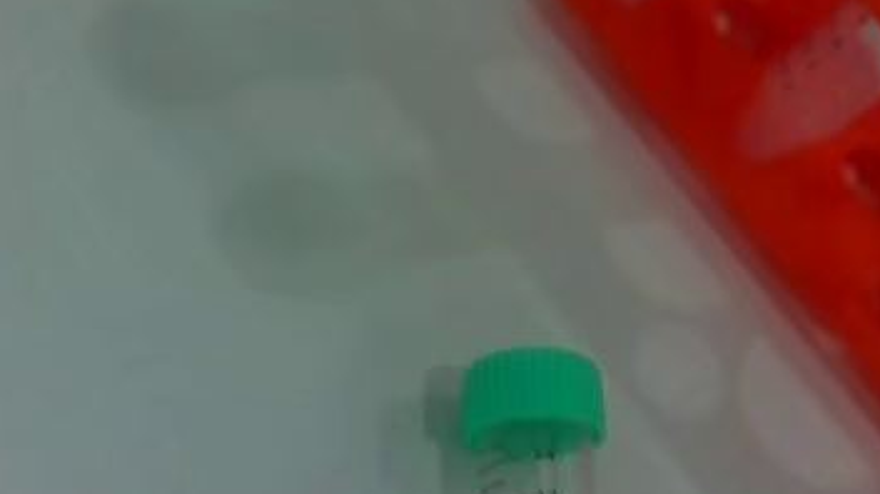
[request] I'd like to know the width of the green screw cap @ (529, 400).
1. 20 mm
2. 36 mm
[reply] 1. 20 mm
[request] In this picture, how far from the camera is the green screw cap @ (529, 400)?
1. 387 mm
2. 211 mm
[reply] 2. 211 mm
